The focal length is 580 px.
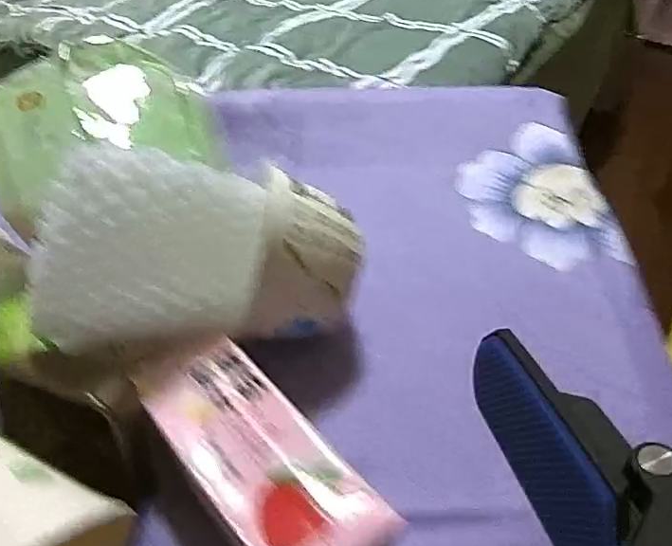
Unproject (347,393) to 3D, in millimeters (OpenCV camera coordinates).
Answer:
(7, 58, 276)

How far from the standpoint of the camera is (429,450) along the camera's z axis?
0.252 meters

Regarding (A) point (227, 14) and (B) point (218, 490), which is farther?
(A) point (227, 14)

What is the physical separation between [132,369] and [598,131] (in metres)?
2.062

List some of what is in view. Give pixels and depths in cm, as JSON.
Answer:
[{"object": "pink carton", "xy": [275, 474], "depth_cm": 20.3}, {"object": "cup", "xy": [18, 520], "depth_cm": 16.3}]

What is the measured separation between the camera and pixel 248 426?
0.717 ft

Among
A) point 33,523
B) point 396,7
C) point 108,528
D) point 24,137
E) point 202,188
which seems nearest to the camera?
point 33,523

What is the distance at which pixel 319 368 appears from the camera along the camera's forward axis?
28.8 cm

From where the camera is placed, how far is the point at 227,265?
0.240m

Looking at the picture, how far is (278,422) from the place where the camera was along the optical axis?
0.219 metres

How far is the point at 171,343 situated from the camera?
24.6cm

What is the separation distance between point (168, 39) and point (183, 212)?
0.965m

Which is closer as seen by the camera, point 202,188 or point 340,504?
point 340,504

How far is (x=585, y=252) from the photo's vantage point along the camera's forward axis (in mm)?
337

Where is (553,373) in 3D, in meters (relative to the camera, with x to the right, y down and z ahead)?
(0.110, 0.053, 0.278)

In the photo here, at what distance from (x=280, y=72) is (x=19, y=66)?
871 millimetres

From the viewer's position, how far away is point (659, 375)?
269 mm

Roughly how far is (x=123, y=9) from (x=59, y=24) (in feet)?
0.562
